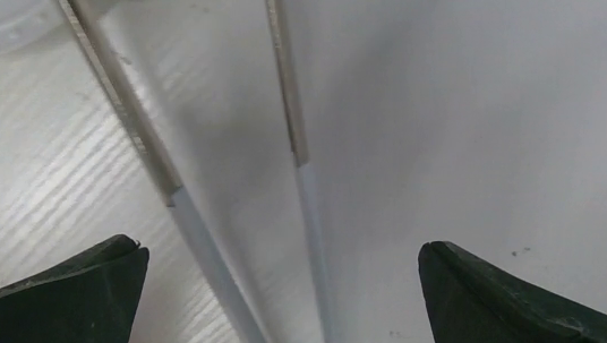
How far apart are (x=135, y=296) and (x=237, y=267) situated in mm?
62

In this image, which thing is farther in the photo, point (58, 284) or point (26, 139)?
point (26, 139)

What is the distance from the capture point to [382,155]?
196 millimetres

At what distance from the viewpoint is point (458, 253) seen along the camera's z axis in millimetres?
132

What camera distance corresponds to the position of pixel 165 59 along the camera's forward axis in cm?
18.0

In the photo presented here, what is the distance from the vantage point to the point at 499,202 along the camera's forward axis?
20.5 cm

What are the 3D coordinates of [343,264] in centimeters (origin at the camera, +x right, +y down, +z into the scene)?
(1.7, 3.9, 20.3)

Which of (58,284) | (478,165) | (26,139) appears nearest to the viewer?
(58,284)

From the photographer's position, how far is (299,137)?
0.626ft

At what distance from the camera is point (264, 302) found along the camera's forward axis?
20.2 centimetres

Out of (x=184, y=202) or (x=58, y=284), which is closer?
(x=58, y=284)

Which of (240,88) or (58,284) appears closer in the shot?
(58,284)

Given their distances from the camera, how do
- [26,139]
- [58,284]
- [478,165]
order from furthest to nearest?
[478,165]
[26,139]
[58,284]

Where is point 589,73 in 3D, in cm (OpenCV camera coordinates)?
(11.4, -3.9, 19.9)

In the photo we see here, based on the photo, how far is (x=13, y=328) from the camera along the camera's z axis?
79 mm

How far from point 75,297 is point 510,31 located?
6.98 inches

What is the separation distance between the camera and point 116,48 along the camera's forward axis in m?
0.178

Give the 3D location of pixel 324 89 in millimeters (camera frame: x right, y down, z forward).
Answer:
(8, -31, 189)

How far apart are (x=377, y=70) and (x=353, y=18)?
0.021 meters

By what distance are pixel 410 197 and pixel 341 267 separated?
4.1cm

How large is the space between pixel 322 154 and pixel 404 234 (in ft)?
0.160

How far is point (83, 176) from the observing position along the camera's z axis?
18.5 centimetres

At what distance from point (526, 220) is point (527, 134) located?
1.44 inches
